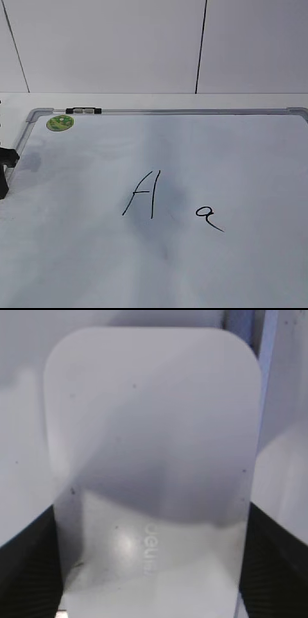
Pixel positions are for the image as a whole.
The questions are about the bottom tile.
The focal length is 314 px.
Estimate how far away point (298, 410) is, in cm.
13.2
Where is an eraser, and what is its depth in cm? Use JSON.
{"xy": [152, 437], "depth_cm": 9.1}
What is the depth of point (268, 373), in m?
0.124
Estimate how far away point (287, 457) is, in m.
0.140
